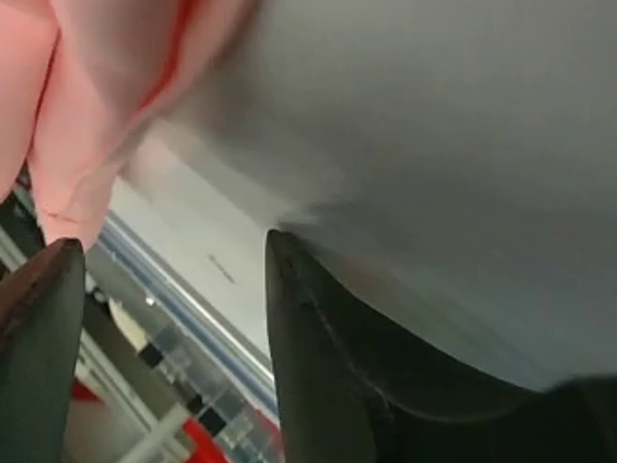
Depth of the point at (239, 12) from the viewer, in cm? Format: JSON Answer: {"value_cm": 10.1}
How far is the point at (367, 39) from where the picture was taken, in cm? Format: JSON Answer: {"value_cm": 8.2}
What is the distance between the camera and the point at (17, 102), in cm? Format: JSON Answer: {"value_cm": 15.7}
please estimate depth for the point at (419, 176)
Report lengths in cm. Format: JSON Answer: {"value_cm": 9.2}
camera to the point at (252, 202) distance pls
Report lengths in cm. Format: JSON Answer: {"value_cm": 15.6}
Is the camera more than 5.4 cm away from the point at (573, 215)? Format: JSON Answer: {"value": true}
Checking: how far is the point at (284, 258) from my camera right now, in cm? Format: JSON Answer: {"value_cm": 12.7}
